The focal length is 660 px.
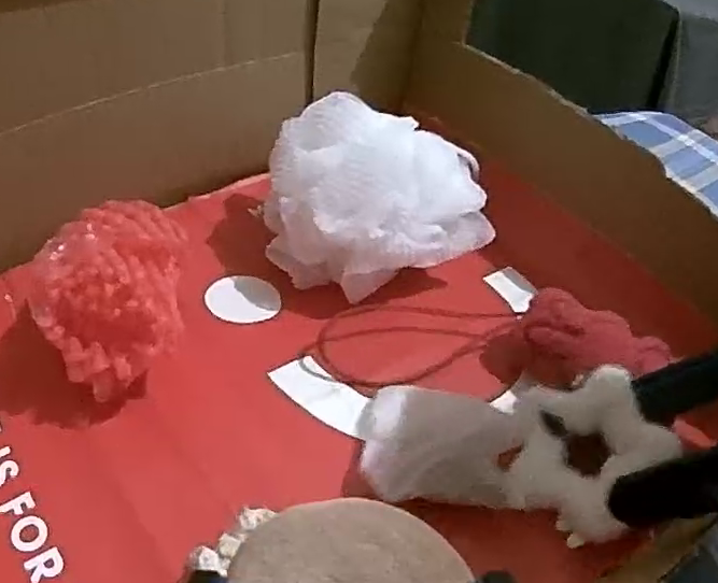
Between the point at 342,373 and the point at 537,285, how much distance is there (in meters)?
0.115

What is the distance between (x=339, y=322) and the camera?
0.274m

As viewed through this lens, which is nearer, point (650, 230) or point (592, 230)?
point (650, 230)

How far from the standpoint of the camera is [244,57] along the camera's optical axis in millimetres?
298

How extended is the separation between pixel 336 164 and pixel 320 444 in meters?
0.111

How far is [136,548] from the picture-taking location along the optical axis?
186 millimetres

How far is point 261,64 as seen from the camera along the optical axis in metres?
0.305

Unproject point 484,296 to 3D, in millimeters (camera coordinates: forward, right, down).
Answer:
(300, 58, 1)

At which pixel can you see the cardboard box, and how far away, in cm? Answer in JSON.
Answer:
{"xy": [92, 107], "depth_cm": 26.2}

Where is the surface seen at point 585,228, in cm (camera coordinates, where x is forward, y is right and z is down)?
(30.8, 10.9, -3.3)

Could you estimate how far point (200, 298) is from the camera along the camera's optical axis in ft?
0.902

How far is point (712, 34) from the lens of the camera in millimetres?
873

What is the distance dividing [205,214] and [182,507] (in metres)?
0.162

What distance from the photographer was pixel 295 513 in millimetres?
119

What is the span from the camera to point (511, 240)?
32.7cm

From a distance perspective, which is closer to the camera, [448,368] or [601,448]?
[601,448]

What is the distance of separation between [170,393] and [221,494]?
0.157ft

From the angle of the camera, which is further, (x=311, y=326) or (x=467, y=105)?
(x=467, y=105)
